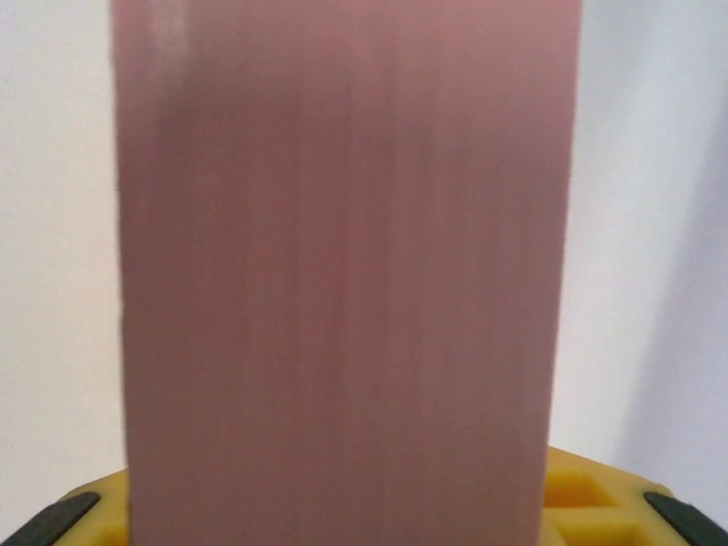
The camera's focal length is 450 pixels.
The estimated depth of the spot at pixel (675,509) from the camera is 5.8 centimetres.
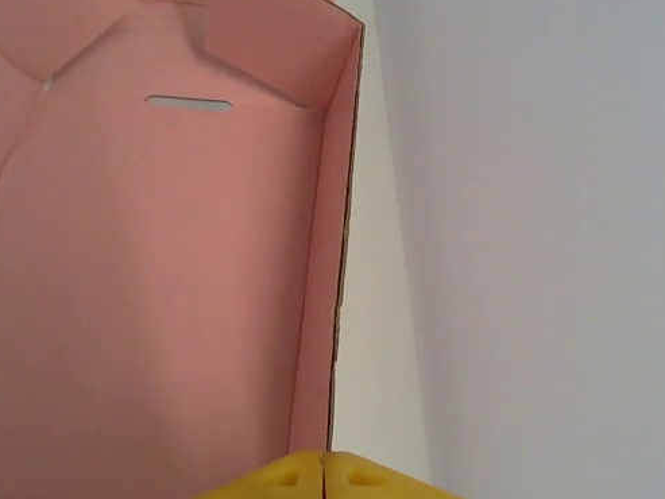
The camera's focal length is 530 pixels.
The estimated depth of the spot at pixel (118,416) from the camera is 16.9 centimetres.
